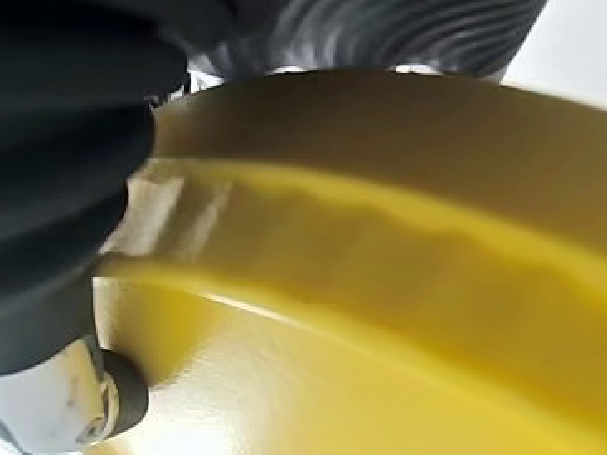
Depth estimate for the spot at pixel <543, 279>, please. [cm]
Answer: The depth is 5.4 centimeters.
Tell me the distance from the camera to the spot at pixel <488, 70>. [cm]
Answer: It's about 10.2 centimeters away.
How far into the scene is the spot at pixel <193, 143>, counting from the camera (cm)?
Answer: Approximately 8.2 centimeters.
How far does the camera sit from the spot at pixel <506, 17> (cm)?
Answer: It's 8.9 centimeters away.
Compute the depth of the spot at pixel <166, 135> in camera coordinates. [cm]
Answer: About 8.6 centimeters.
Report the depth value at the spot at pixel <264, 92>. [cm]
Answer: 8.7 centimeters, roughly.
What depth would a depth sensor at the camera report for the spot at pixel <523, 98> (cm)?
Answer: The spot at pixel <523, 98> sits about 7.0 centimeters away.
